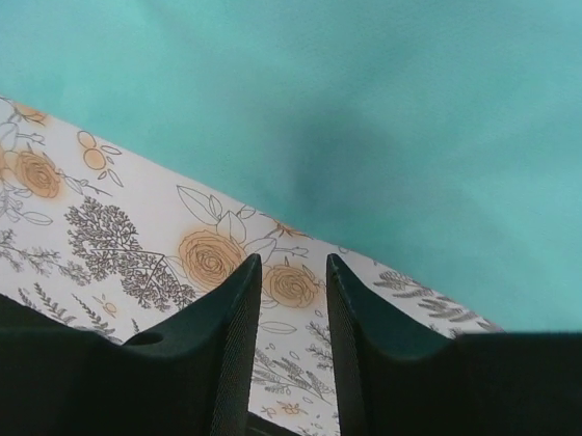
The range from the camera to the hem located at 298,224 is 182mm.
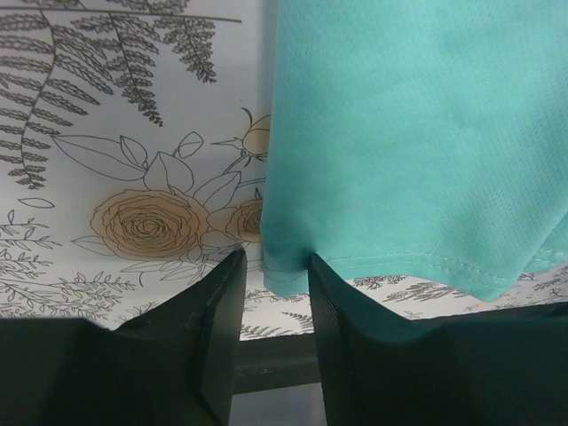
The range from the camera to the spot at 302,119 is 97mm.
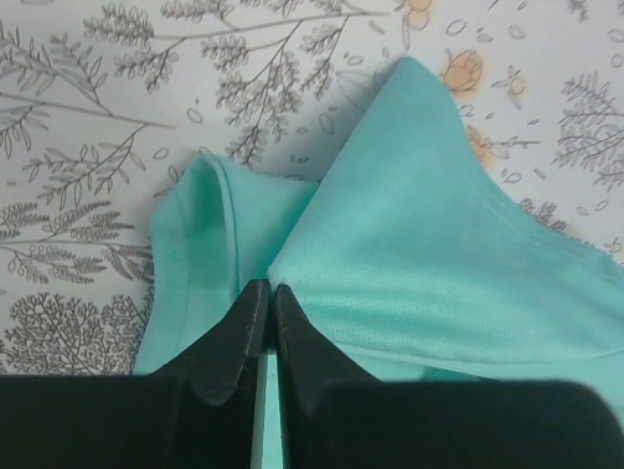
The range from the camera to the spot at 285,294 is 129mm.
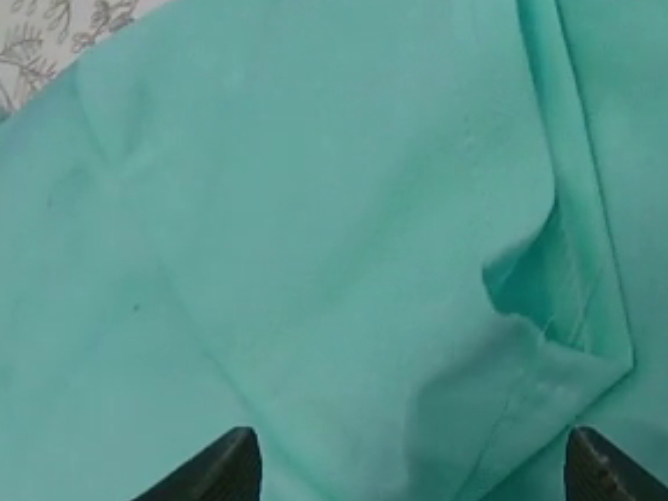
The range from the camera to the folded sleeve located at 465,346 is 197mm.
